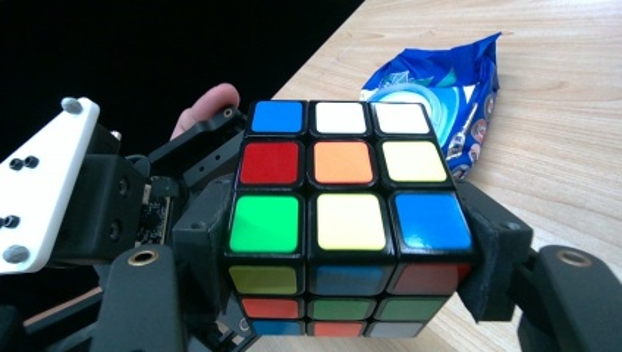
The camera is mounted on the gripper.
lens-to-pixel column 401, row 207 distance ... 0.081m.
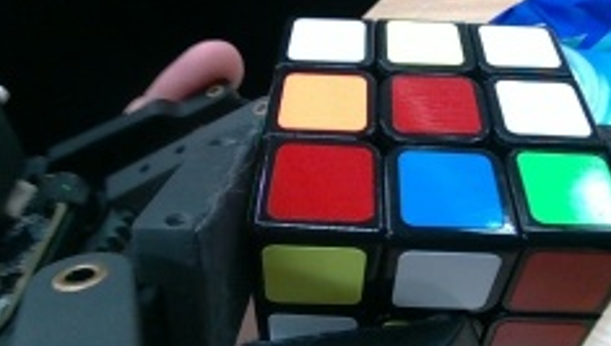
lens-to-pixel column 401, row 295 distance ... 0.082m.
